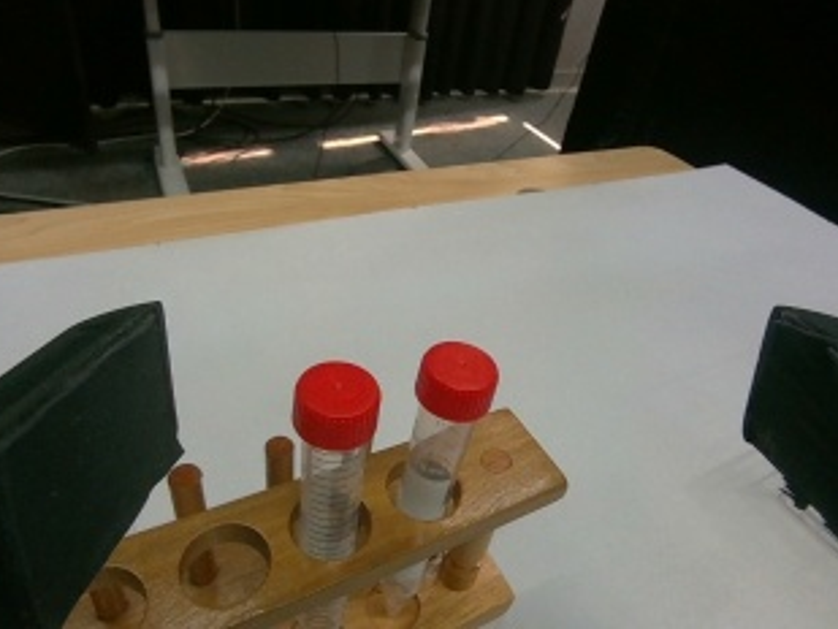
depth from camera for the red cap @ (x=337, y=391)
14.0 centimetres
Looking at the picture, what's the actual width of the red cap @ (x=337, y=391)?
1.9 centimetres
Depth estimate for the wooden tube rack @ (x=275, y=581), please.
15.0 centimetres
